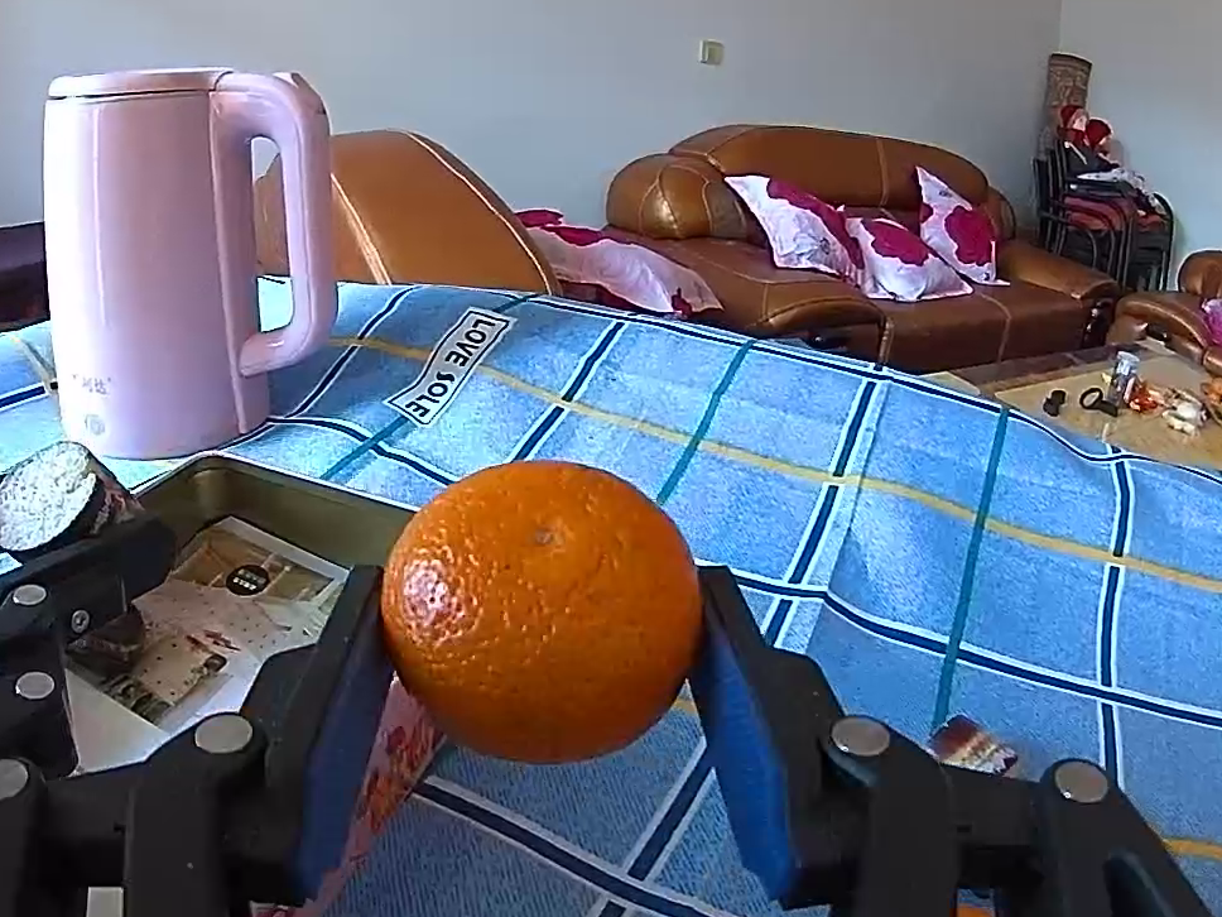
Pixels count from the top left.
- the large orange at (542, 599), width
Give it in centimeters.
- Approximately 4.4 centimeters.
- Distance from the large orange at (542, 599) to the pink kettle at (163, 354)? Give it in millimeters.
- They're about 361 millimeters apart.
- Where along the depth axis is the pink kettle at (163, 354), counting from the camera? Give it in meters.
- Depth: 0.392 meters.
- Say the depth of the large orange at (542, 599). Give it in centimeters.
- Roughly 9.7 centimeters.
